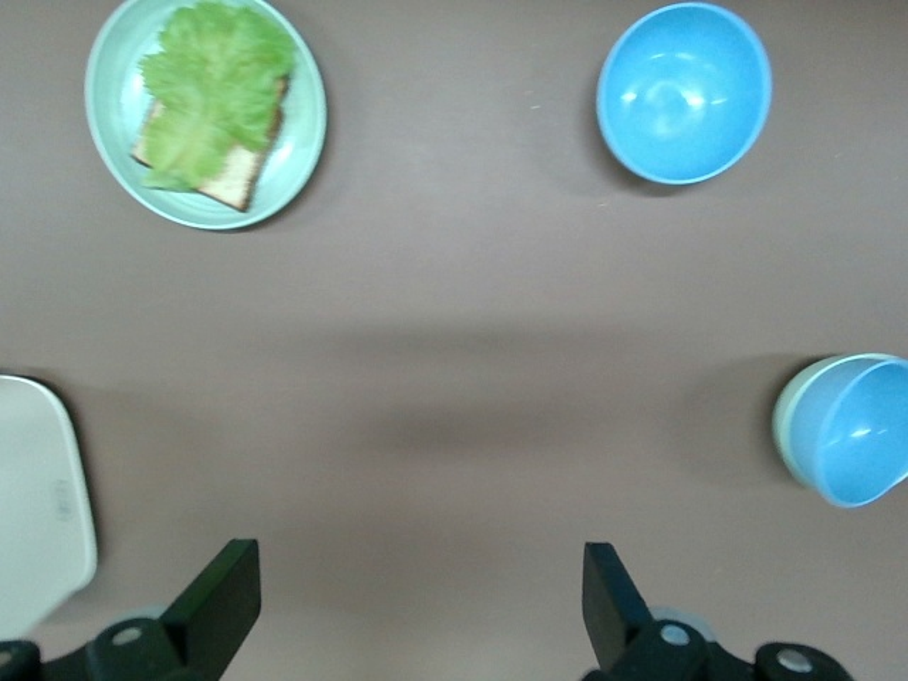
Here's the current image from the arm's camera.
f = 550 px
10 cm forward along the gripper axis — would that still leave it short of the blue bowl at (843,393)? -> yes
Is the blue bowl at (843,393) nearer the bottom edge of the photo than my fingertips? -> no
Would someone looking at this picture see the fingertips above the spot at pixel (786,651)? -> yes
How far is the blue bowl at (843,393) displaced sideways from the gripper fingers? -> right: 0.329 m
